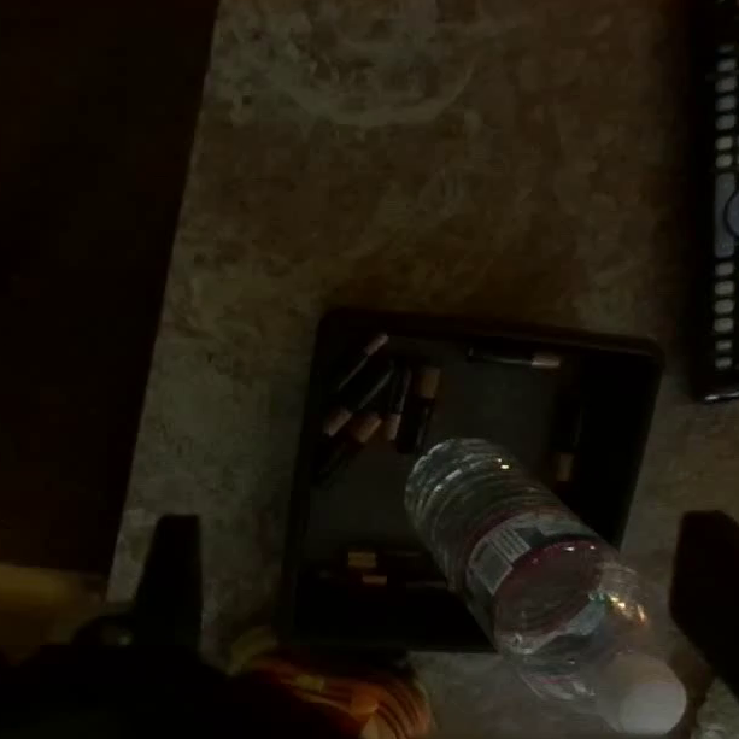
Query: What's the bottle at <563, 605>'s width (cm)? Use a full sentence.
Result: A gripper closing on the bottle at <563, 605> needs an opening of about 5.8 centimetres.
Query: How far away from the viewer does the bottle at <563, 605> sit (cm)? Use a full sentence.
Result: The distance from the camera to the bottle at <563, 605> is 32.5 centimetres.
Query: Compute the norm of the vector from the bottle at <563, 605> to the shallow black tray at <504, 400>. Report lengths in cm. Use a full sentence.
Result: From the bottle at <563, 605> to the shallow black tray at <504, 400> it is 16.0 centimetres.
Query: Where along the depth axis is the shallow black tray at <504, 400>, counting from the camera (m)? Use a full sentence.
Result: Looking through the camera, the shallow black tray at <504, 400> is about 0.463 metres away.
